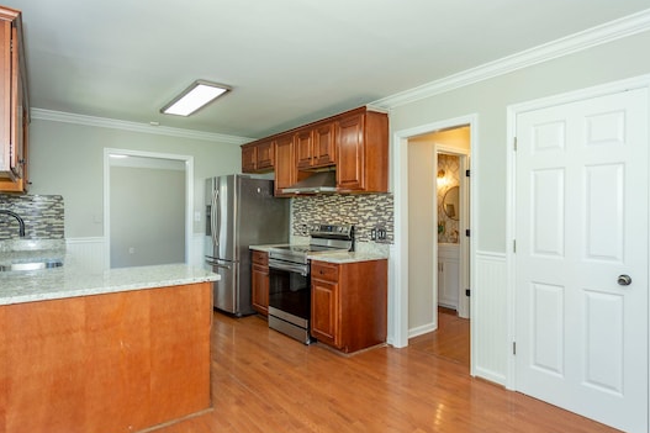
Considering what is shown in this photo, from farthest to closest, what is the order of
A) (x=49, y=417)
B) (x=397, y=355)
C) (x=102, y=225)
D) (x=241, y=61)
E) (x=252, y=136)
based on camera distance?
(x=252, y=136), (x=102, y=225), (x=397, y=355), (x=241, y=61), (x=49, y=417)

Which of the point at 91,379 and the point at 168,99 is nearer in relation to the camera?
the point at 91,379

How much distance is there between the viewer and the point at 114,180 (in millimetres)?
6943

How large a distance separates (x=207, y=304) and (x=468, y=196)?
3.54 meters

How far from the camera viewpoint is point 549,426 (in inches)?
88.9

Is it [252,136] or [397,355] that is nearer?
[397,355]

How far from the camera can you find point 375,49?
2.64m

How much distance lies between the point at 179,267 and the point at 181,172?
5195mm

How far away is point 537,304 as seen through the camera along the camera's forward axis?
103 inches

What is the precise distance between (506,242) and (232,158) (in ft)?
13.4

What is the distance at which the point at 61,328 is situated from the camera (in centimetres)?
210

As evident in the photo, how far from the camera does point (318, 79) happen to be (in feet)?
10.7

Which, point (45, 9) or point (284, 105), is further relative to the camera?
point (284, 105)

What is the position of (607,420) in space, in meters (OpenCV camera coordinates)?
(1.70, 1.23, 2.24)

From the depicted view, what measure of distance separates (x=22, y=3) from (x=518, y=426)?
3.67 meters

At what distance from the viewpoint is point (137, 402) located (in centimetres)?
230

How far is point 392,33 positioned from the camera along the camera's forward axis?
241cm

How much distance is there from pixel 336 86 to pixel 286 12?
130 centimetres

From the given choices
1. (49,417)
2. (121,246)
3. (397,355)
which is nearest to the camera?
(49,417)

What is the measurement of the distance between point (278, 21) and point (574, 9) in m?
1.67

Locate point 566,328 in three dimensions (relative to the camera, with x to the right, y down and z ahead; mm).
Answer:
(1590, 737, 2455)

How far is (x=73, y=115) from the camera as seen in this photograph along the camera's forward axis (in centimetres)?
452

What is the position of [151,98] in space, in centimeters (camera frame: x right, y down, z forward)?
(-168, -115, 385)
